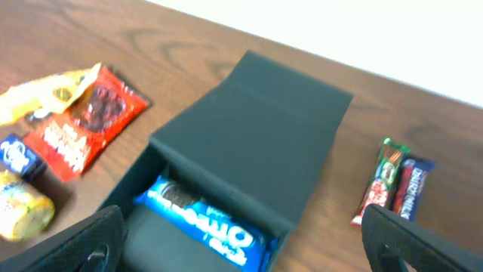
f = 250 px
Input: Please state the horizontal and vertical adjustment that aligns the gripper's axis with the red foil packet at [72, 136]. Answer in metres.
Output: left: 0.255, down: 0.085
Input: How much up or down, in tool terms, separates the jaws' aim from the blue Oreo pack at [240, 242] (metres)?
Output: down: 0.163
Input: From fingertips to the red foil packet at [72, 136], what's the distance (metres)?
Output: 0.375
